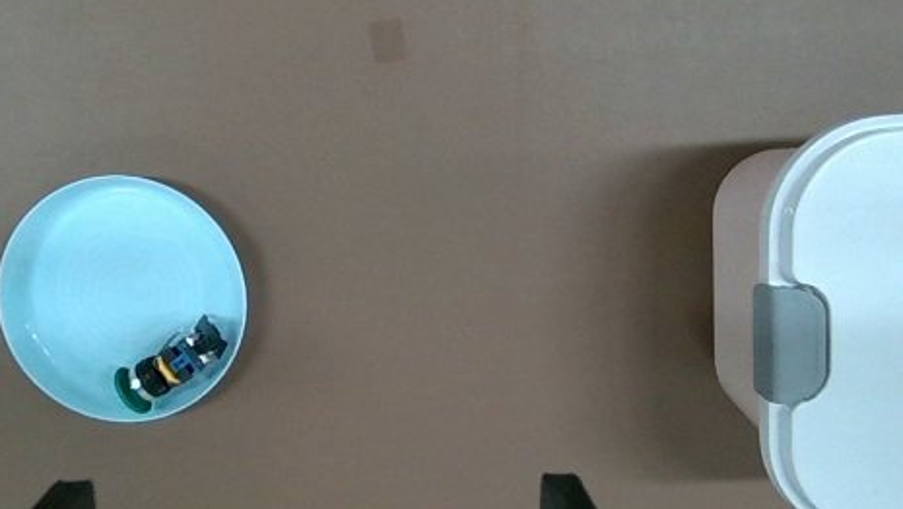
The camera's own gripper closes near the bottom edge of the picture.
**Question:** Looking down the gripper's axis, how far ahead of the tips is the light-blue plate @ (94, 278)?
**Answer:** 40.2 centimetres

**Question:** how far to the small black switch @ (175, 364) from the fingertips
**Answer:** 39.4 centimetres

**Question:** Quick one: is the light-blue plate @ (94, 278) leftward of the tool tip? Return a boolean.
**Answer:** true

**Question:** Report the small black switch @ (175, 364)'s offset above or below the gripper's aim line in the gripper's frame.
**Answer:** down: 8.0 centimetres

